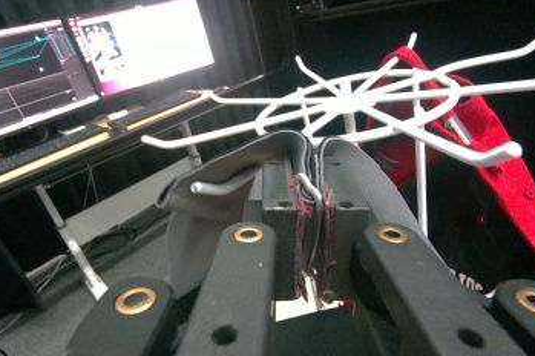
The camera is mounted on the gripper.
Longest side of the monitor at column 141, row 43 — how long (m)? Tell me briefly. Somewhere around 0.61 m.
